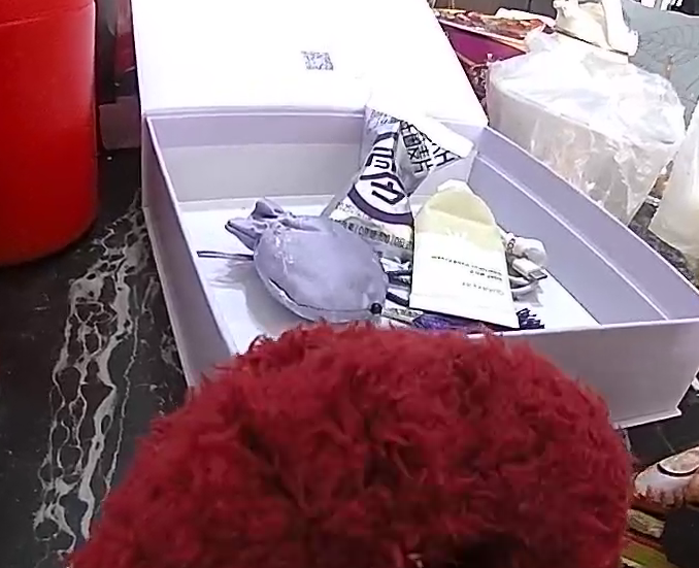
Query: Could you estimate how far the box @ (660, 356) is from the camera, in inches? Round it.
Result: 9 inches
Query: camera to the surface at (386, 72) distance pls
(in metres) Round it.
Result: 0.40 metres
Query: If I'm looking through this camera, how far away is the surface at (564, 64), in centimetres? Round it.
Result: 43 centimetres
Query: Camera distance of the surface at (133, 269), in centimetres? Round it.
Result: 30 centimetres
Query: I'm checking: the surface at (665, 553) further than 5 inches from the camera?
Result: yep
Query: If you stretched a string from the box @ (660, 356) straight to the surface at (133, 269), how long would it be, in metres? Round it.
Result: 0.25 metres
